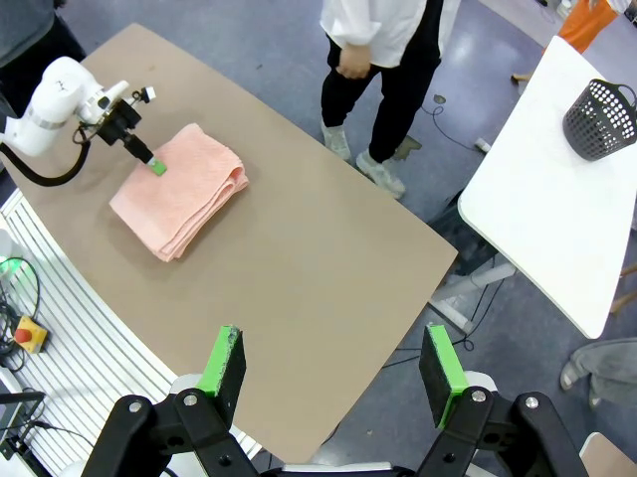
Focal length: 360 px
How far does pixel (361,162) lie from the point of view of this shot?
176.8 centimeters.
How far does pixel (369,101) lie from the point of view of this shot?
195.1 centimeters.
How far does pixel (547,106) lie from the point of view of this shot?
100.1 centimeters.
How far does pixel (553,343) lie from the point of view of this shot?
168.5 centimeters.
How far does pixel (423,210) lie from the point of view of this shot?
182.9 centimeters.
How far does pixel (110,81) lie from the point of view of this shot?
82.6 centimeters.
